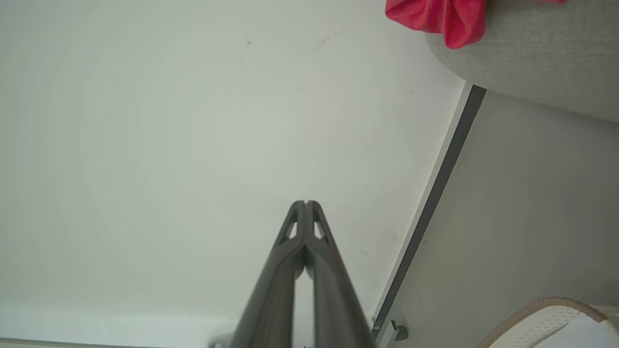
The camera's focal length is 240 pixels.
The spot at (429, 210) lies at roughly 75.9 cm from the camera.
The clothing near (445, 17) appears at a camera distance of 19.7 cm.
The seat near (537, 53) and the clothing near (445, 17) sit about 7.8 cm from each other.
The spot at (111, 313) is at a depth of 94.5 cm.
From the lens, the seat near (537, 53) is about 17.4 cm away.
